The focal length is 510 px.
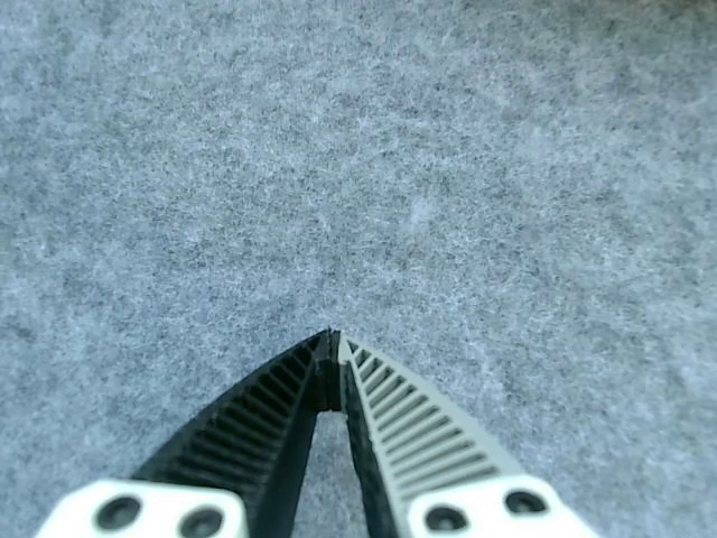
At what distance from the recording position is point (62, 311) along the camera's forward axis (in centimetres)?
13.2

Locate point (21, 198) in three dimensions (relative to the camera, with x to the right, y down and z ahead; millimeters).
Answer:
(-87, -17, 135)

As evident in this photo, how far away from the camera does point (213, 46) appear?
0.14 metres

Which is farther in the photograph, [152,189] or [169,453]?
[152,189]

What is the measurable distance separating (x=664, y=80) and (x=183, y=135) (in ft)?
0.41

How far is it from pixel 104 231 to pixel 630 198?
135mm

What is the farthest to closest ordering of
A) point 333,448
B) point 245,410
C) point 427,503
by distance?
point 333,448, point 245,410, point 427,503

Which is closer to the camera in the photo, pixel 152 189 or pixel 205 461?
pixel 205 461

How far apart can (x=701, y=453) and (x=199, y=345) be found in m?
0.13

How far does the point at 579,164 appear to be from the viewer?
0.424 feet

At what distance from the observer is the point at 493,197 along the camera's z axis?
0.424ft

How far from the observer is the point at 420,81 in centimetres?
13.2

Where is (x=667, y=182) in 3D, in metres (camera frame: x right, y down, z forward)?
(0.080, -0.020, 0.128)

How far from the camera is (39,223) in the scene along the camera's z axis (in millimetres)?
134

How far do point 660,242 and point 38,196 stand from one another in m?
0.16

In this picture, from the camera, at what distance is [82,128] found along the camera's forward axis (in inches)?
5.33

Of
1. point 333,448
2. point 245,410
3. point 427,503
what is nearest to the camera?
point 427,503

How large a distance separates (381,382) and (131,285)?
0.07 m

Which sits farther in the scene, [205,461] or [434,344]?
[434,344]

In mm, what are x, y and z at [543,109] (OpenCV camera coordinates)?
(50, -39, 131)

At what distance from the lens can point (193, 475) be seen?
82 mm

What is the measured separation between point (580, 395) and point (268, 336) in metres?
0.08

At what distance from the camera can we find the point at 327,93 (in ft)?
0.44
